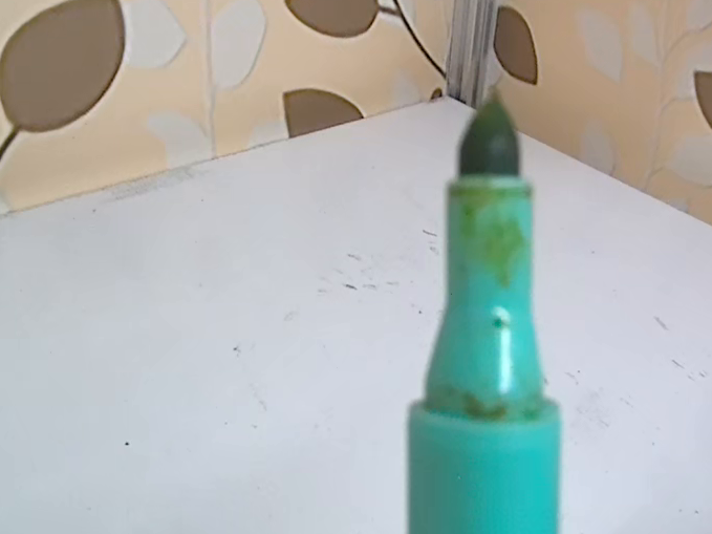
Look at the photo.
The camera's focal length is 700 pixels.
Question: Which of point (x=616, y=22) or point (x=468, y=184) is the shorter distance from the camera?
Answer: point (x=468, y=184)

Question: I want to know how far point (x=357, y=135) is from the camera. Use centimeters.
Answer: 71.4 cm

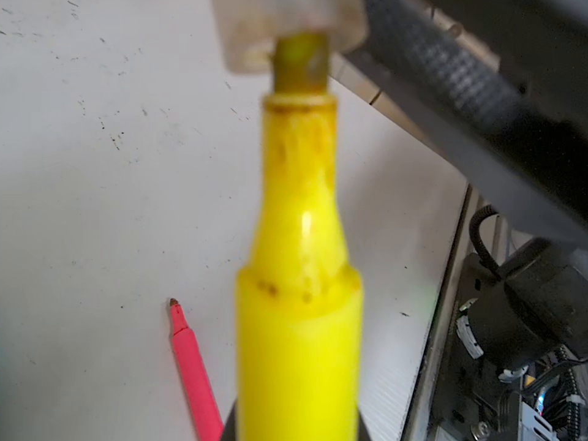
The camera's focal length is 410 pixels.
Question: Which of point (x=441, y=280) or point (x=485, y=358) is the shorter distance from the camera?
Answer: point (x=485, y=358)

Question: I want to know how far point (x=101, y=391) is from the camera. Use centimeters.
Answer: 25.0 cm

